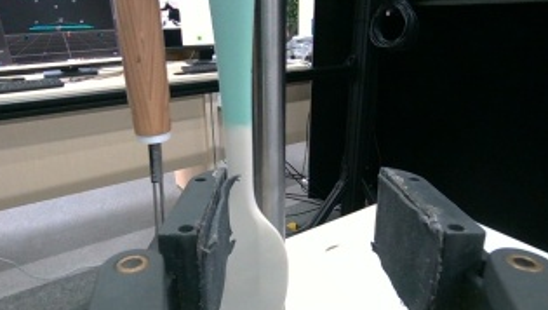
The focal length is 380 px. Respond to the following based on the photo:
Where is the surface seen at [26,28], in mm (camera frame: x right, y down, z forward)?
(-948, -484, 1446)

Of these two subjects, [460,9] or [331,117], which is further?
[331,117]

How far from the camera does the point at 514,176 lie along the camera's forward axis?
3.771 ft

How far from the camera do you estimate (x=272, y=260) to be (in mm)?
158

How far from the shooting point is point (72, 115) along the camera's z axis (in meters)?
1.34

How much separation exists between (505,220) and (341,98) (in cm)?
71.4

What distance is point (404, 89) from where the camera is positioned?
140.0 cm

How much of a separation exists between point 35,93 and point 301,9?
1.75m

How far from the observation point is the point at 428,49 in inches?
50.96

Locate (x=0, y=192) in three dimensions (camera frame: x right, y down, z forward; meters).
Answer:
(-0.944, 0.129, 1.279)

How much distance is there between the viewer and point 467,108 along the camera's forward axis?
1.23 meters

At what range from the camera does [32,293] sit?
1.33m

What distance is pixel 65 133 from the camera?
1.34m

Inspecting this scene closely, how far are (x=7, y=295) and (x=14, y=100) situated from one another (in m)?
0.87

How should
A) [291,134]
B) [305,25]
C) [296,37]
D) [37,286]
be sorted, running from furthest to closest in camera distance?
1. [305,25]
2. [296,37]
3. [291,134]
4. [37,286]

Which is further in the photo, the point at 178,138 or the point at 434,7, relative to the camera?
the point at 178,138

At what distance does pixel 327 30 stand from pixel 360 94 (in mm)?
267

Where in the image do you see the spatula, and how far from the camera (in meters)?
(240,93), 0.139 meters
